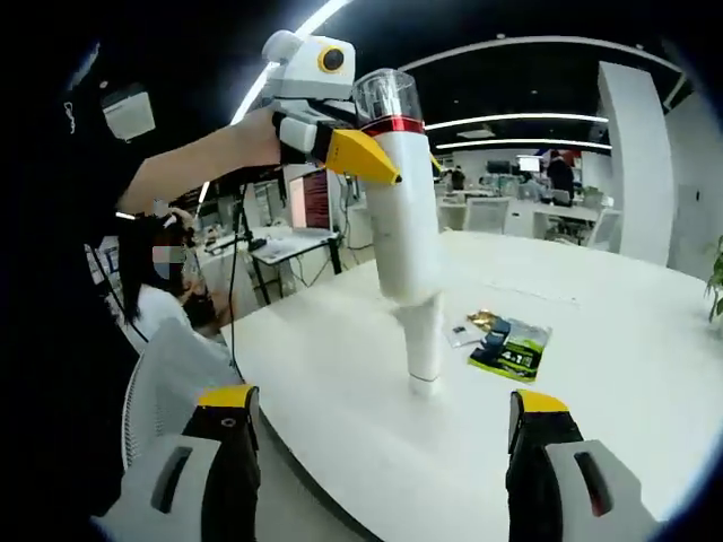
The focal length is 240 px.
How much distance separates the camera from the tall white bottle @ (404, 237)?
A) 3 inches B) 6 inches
B)
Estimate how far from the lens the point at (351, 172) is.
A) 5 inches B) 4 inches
A)
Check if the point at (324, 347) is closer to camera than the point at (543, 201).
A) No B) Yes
B)
